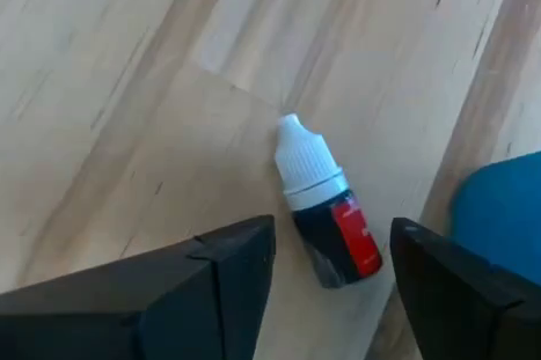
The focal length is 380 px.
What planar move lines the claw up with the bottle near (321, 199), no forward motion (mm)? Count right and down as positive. (-5, -14)
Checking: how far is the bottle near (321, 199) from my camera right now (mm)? 96
